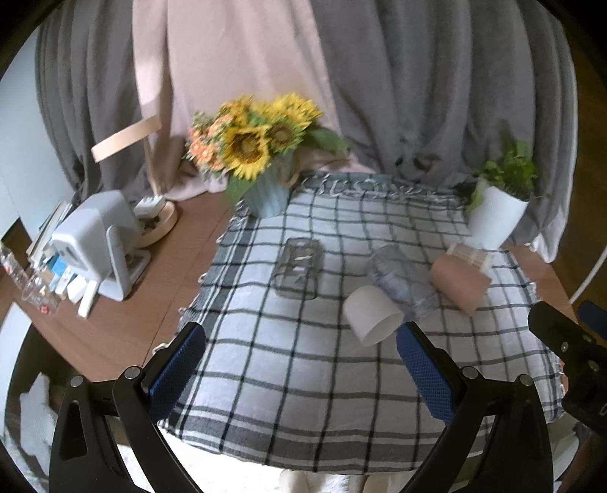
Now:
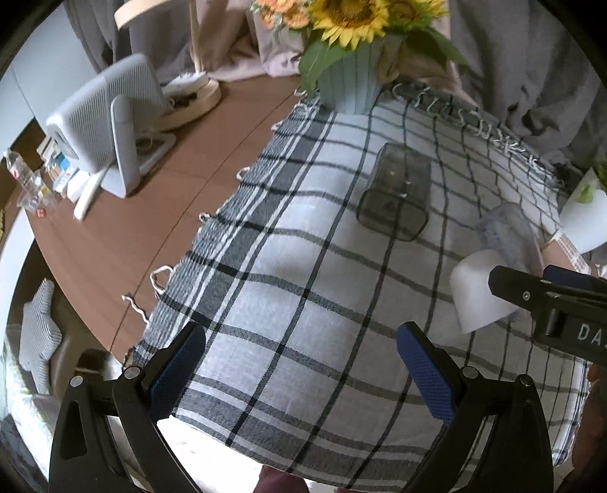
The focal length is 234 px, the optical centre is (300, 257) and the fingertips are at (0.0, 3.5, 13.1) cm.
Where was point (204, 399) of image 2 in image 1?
[200, 421]
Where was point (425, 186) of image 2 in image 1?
[321, 259]
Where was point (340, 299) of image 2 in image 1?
[274, 344]
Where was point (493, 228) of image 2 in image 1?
[373, 270]
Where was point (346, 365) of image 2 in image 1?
[285, 381]
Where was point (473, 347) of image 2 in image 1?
[382, 353]
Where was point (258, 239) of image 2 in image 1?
[218, 318]
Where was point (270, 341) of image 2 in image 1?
[235, 375]
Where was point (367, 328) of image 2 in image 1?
[294, 358]
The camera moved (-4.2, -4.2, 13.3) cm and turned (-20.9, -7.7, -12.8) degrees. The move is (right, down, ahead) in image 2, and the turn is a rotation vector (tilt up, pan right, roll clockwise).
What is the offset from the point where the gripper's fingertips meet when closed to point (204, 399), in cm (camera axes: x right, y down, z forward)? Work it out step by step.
In image 1: (200, 421)
Lens distortion: too large to triangulate
Estimated depth ≈ 16.5 cm
Right of the camera ≈ -8.4 cm
Down from the camera ≈ 12.5 cm
From the fingertips = (right, down, depth) − fingertips = (-8.4, 12.5, 16.5) − (0.0, 3.5, 13.1) = (-8.4, 9.0, 3.4) cm
Is that point where the fingertips would close? no
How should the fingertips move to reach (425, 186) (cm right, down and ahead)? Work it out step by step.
In image 1: (321, 259)
Lens distortion: too large to triangulate
Estimated depth ≈ 19.3 cm
Right of the camera ≈ 12.0 cm
Down from the camera ≈ -6.8 cm
From the fingertips = (right, down, depth) − fingertips = (12.0, -6.8, 19.3) − (0.0, 3.5, 13.1) = (12.0, -10.3, 6.2) cm
Is that point where the fingertips would close? no
